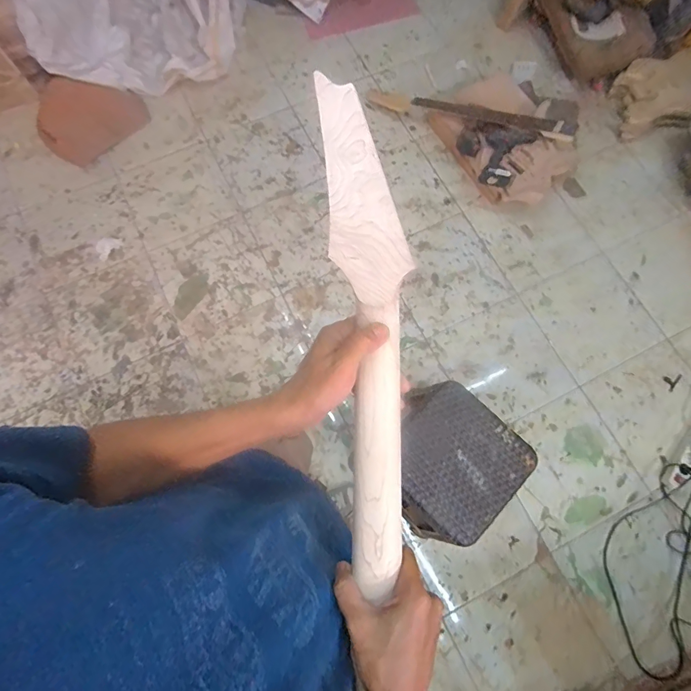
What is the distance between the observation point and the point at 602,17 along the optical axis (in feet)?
5.163

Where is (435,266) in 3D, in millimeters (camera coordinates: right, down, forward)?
(339, -296, 1512)

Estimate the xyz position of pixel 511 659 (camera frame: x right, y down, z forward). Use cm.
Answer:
(48.3, 91.5, 117.3)

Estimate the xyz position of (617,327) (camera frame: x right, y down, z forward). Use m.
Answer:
(0.980, -0.065, 1.447)

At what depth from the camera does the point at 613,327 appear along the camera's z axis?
4.750 feet

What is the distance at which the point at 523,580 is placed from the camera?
1222mm

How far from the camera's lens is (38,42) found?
1415 mm

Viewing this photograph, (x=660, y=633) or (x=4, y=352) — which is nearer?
(x=660, y=633)

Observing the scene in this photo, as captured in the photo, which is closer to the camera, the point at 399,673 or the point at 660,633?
the point at 399,673

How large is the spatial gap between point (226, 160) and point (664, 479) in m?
1.936

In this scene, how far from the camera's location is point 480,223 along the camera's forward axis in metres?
1.551

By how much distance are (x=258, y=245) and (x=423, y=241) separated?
637 mm

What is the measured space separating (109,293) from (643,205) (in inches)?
80.61

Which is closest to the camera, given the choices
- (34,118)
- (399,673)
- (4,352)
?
(399,673)

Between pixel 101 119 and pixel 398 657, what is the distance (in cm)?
201.9

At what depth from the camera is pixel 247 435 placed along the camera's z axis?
0.379 m

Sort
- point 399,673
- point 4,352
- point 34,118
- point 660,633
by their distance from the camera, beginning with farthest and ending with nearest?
point 34,118 > point 4,352 > point 660,633 > point 399,673

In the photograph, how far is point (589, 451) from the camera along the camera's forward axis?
1329 mm

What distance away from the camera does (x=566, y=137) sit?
1431 millimetres

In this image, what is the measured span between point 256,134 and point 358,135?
1.523 m

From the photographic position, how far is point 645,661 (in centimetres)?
116.1

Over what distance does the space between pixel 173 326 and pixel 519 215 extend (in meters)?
1.376

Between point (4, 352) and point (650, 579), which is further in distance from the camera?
point (4, 352)
